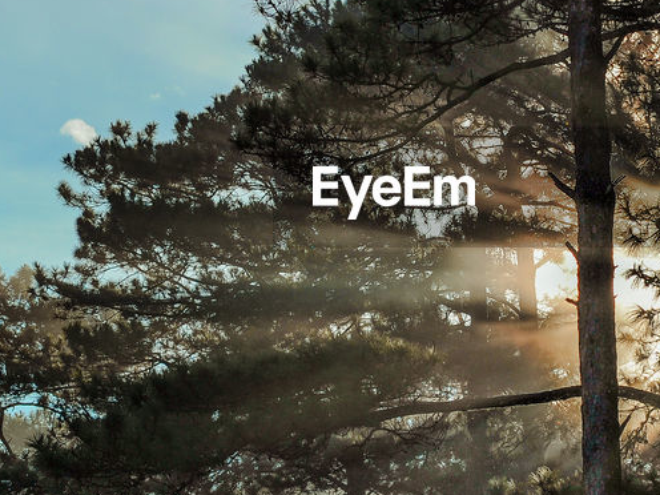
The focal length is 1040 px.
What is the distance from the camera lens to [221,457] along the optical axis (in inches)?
350

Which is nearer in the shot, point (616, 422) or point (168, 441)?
point (616, 422)

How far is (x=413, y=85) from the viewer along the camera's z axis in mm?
8330

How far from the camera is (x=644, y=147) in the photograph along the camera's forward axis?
8849mm

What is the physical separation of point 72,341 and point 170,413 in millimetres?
6533

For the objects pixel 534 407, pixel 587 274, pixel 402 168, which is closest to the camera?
pixel 587 274

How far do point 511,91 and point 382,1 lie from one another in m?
6.30

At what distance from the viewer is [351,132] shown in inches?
351

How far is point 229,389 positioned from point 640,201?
423 centimetres

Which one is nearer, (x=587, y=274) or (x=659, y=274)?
(x=587, y=274)

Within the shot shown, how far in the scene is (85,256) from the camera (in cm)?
1642

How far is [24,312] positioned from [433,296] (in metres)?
9.80

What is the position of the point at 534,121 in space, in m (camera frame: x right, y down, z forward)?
(2.81, -1.74, 14.06)

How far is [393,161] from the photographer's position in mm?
11665

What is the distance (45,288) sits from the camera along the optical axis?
17.6 metres

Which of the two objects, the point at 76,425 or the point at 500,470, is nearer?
the point at 76,425

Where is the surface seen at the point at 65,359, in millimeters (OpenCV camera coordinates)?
(-4103, 1763, 17780)

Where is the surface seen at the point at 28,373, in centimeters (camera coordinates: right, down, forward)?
(-446, 188, 1703)

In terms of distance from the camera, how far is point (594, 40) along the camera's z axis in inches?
287

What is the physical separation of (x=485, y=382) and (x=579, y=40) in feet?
26.1

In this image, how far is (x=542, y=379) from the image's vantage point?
14349mm

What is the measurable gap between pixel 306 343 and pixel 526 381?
230 inches

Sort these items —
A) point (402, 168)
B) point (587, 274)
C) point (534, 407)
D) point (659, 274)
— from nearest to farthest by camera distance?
point (587, 274), point (659, 274), point (402, 168), point (534, 407)
